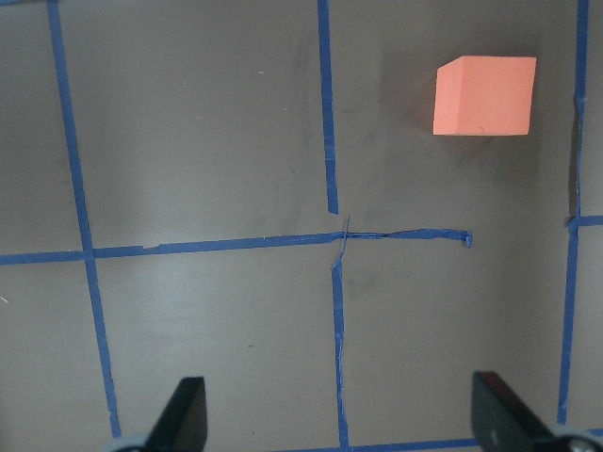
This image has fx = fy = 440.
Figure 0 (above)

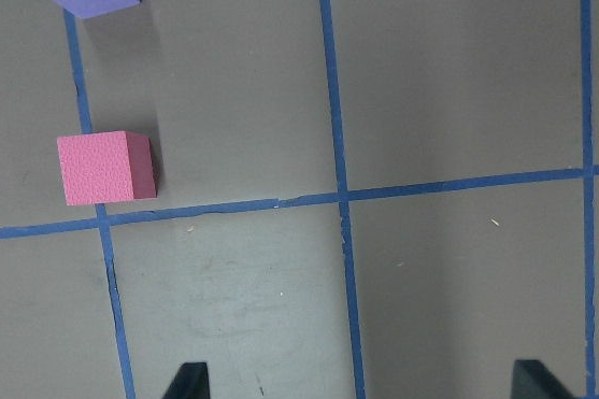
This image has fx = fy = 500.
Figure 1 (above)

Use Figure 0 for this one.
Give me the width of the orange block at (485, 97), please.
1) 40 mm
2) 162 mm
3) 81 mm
3
